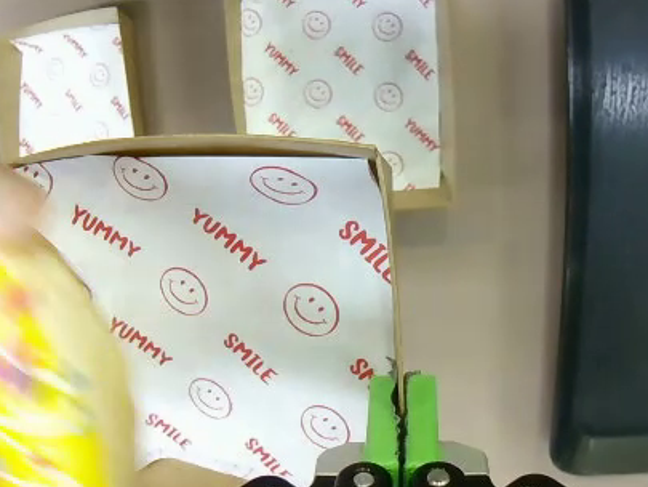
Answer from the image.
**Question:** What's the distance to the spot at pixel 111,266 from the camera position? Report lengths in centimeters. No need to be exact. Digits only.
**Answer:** 16

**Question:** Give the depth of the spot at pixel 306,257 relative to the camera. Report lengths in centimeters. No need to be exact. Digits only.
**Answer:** 15

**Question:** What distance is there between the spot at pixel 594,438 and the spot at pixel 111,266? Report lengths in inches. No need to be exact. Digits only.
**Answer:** 15

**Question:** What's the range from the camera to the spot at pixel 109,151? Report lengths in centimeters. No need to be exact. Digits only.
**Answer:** 15

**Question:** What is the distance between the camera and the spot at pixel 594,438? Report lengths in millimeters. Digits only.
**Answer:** 394

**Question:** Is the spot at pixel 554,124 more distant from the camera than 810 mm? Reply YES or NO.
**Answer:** NO

